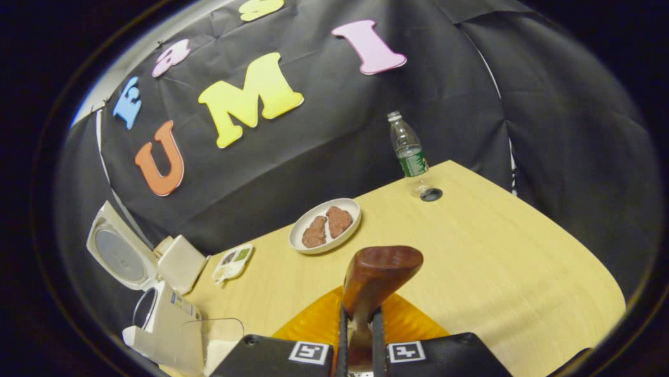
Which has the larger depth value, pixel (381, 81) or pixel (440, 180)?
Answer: pixel (381, 81)
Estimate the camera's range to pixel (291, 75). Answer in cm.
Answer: about 59.9cm
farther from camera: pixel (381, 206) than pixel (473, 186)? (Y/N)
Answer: Y
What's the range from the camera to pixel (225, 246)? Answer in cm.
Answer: about 75.0cm
